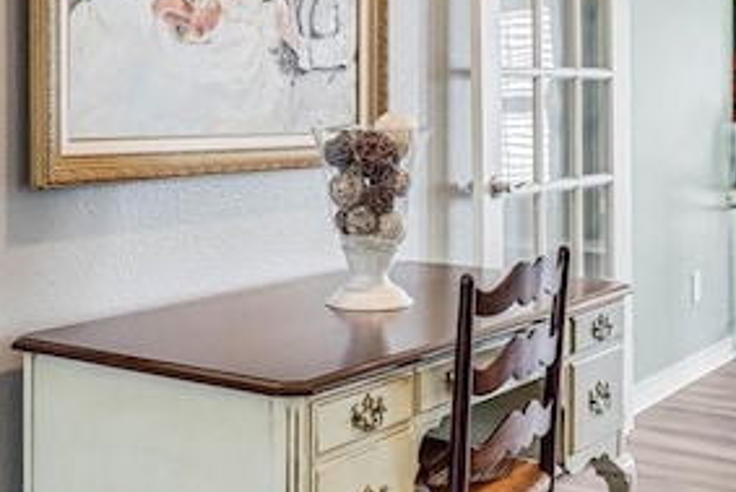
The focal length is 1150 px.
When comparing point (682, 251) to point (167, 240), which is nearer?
point (167, 240)

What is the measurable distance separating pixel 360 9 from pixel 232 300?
777 millimetres

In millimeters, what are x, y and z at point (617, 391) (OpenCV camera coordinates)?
(537, 310, 2487)

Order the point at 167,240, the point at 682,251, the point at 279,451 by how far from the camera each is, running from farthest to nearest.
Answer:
1. the point at 682,251
2. the point at 167,240
3. the point at 279,451

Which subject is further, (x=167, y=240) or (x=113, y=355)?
(x=167, y=240)

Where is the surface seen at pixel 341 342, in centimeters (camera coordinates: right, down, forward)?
(-4, 15, 187)

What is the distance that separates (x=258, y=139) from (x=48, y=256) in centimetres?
54

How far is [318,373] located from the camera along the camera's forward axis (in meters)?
1.66

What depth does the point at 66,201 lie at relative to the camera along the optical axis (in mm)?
2080

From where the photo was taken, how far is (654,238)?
440 cm

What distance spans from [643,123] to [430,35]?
1615mm

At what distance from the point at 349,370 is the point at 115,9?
84cm

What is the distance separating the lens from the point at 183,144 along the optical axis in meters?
2.25

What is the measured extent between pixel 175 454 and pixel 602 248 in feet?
6.76

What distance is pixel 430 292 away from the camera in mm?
2309

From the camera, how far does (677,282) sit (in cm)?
460

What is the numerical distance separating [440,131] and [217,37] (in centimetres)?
91

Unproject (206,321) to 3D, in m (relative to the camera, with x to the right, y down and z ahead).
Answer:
(-0.28, 0.13, 2.08)

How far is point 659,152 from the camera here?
445 cm

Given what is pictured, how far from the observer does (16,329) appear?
2024mm

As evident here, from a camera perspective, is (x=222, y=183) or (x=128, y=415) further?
(x=222, y=183)

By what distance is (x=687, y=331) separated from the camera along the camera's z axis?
15.4 feet

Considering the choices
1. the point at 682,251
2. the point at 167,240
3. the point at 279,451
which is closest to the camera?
the point at 279,451
